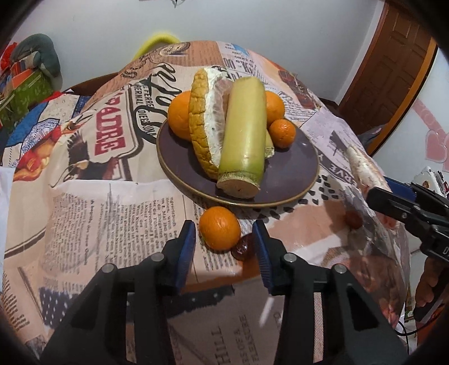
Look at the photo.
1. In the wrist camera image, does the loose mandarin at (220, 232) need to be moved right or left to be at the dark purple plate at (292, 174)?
right
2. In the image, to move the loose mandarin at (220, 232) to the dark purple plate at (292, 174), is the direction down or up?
up
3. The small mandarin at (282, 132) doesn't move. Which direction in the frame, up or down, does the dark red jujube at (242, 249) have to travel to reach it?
up
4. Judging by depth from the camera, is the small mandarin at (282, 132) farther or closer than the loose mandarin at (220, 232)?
farther
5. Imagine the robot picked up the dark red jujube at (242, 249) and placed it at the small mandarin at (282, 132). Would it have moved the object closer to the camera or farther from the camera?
farther
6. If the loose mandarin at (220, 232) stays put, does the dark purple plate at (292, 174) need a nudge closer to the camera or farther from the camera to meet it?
closer
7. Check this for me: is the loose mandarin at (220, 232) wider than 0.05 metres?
Nope
